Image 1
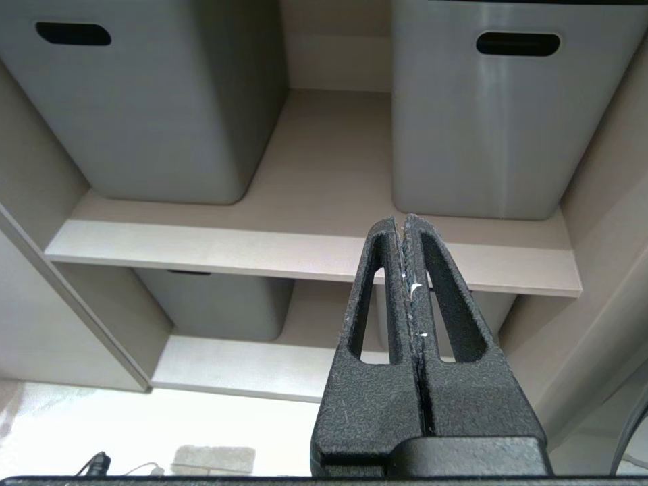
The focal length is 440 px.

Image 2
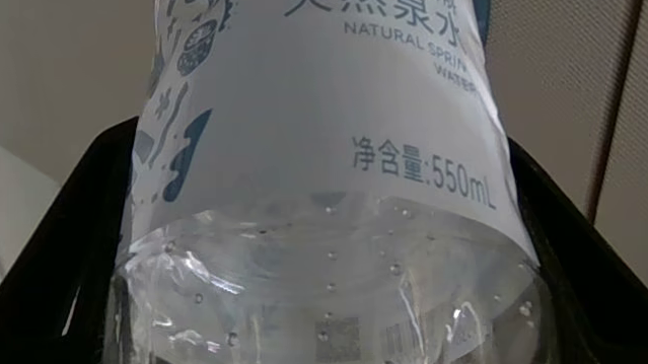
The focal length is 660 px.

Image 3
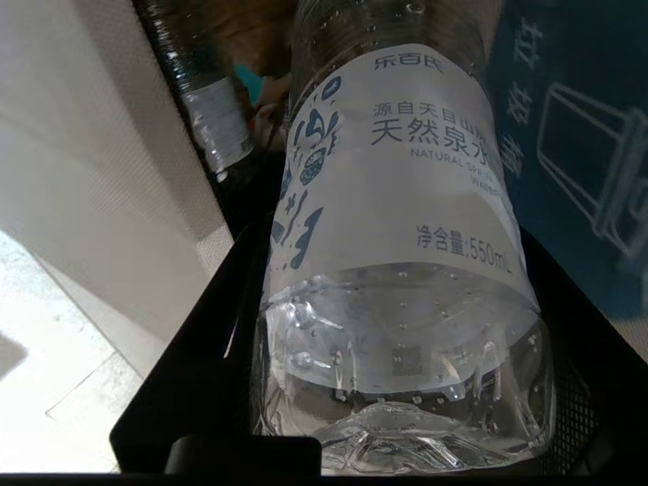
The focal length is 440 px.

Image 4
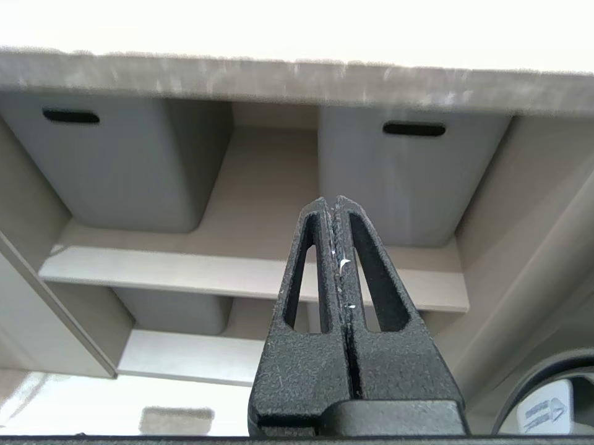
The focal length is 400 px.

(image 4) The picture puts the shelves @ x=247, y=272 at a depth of 65.0 centimeters.
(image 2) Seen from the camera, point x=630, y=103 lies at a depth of 19.6 centimeters.
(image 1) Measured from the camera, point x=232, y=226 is 60.9 centimeters away.
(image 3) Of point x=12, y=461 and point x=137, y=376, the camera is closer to point x=12, y=461.
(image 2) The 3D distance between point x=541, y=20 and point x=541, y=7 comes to 0.4 centimeters.
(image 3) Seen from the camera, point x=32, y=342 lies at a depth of 67.2 centimeters.
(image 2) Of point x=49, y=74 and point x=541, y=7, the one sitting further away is point x=49, y=74.
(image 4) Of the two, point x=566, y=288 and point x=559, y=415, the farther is point x=566, y=288.
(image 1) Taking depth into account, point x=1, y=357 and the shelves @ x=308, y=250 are 66.0 centimeters apart.
